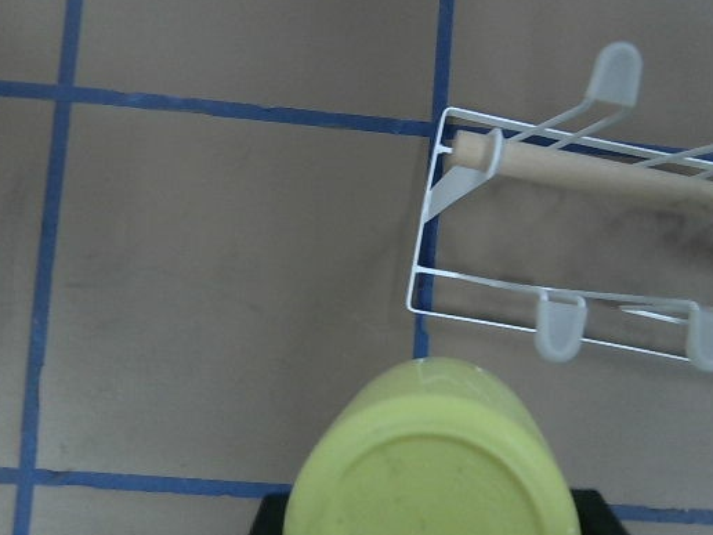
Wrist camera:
Find how much deeper the surface at <54, 347> is than the surface at <534, 506> in this image.
Answer:
279mm
Could you estimate how far the surface at <692, 50> is from the camera?
Answer:
425mm
I need the actual distance from the surface at <368, 155> to the surface at <54, 347>, not the on-screen one.
Answer:
229mm
depth of the surface at <115, 155>
Answer:
410mm
The surface at <692, 50> is how far from the surface at <115, 155>?
Answer:
382mm
